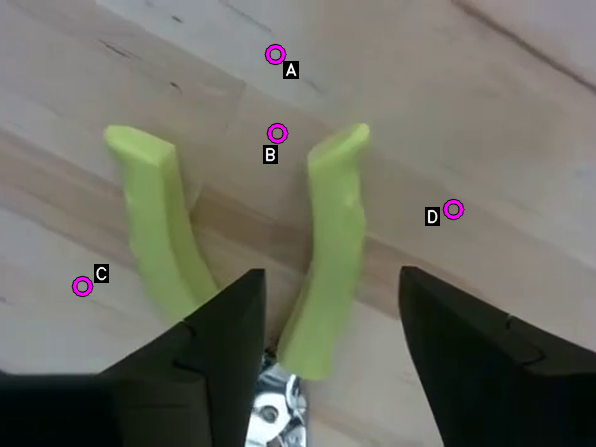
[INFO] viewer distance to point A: 0.10 m
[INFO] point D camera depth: 0.12 m
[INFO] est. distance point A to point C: 0.11 m
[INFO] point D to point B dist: 0.06 m
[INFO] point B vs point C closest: point B
